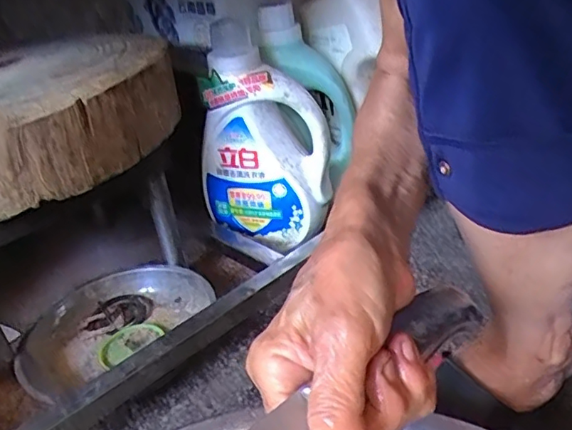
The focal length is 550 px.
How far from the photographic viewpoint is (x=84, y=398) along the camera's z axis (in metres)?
0.473

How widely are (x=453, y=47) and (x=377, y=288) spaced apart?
0.396 feet

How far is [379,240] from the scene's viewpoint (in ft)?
0.881

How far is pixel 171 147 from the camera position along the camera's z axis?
636 mm

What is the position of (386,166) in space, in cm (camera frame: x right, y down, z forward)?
(6.1, -2.9, 33.0)

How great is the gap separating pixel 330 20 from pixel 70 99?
0.412 metres

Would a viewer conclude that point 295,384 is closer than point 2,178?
Yes

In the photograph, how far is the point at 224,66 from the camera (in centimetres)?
64.7

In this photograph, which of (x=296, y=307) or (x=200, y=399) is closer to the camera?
(x=296, y=307)

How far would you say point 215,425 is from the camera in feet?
1.213

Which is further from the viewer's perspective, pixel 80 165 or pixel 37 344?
pixel 37 344

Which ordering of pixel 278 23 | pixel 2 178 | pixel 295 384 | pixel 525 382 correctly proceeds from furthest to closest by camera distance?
pixel 278 23 > pixel 2 178 > pixel 525 382 > pixel 295 384

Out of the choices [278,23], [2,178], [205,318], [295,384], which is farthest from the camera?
[278,23]

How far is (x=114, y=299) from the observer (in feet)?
2.279

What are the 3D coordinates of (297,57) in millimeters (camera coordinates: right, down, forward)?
(15, -213, 742)

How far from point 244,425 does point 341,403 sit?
0.575 feet

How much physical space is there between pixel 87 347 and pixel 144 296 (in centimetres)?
9.1

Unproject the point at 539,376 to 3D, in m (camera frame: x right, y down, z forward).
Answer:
(0.195, 0.124, 0.422)

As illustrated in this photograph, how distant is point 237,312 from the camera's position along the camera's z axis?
0.564 m

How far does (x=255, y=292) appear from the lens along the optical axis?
583 millimetres

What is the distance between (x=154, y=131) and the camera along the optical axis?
588 mm

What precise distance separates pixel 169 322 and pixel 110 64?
0.998 feet

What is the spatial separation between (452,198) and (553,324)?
0.171m
